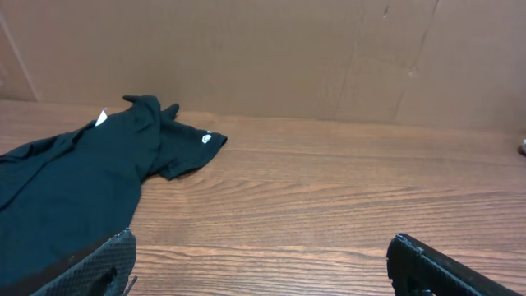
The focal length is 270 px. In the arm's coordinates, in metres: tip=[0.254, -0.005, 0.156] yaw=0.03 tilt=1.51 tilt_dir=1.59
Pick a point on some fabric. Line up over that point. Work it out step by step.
Fabric: pixel (74, 175)
Where the gripper would land: below the image
Gap right in the image ≈ -0.216 m
Gap up in the image ≈ 0.194 m
Image right, in the arm's axes = (cos(yaw), sin(yaw)) = (cos(0.03), sin(0.03)) = (1.000, 0.030)
Image up, in the arm's axes = (-sin(yaw), cos(yaw)) = (-0.030, 1.000)
Move = gap right × image right + gap up × image up = -0.216 × (1.000, 0.030) + 0.194 × (-0.030, 1.000) = (-0.222, 0.188) m
New position = tip + move = (0.254, -0.005) + (-0.222, 0.188) = (0.032, 0.183) m
Distance to move = √((-0.222)² + 0.188²) = 0.291 m
Already lined up (within 0.02 m)? 0.291 ≥ 0.02, so no
